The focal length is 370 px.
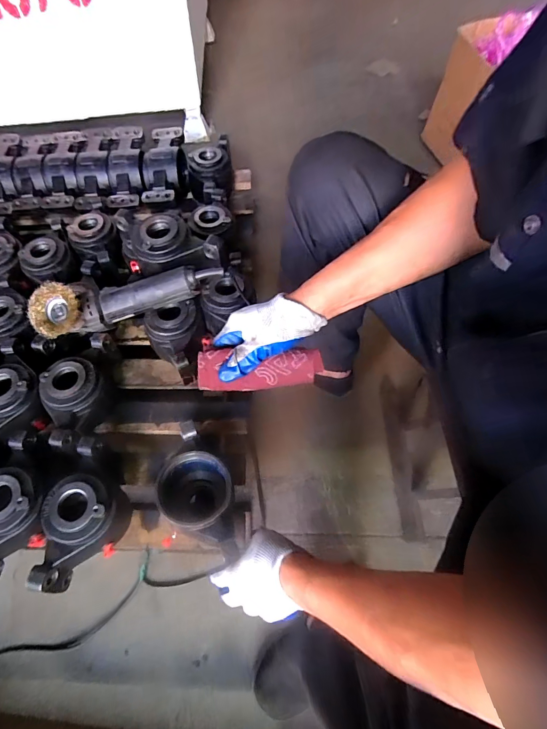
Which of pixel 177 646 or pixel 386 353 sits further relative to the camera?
pixel 386 353

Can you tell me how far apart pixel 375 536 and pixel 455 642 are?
50.3 centimetres

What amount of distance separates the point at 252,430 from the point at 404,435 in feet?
1.015

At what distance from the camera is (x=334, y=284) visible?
0.437 metres

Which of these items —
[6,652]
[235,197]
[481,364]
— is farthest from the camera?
[235,197]

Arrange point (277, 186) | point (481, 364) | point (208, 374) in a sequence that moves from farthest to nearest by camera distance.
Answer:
1. point (277, 186)
2. point (208, 374)
3. point (481, 364)

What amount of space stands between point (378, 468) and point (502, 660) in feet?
1.890

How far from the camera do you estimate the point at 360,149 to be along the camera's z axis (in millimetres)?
477

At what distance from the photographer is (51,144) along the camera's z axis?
3.277 feet

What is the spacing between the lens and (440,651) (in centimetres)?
21.2

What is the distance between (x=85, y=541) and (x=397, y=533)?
21.16 inches

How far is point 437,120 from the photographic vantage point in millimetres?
1344

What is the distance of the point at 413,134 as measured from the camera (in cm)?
147.6

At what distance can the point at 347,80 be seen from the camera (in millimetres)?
1559

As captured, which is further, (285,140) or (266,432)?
(285,140)

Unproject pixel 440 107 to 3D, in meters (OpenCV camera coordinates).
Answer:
(0.512, -0.795, 1.313)

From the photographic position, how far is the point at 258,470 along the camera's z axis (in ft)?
2.403

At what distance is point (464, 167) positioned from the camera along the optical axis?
39.4 centimetres

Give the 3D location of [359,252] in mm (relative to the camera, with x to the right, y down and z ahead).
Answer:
(89, -118, 430)

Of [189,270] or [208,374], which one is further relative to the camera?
[189,270]

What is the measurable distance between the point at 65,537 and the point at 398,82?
6.217ft

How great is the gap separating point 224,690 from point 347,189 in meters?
0.747

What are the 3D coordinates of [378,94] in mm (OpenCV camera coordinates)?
(375, -997, 1545)
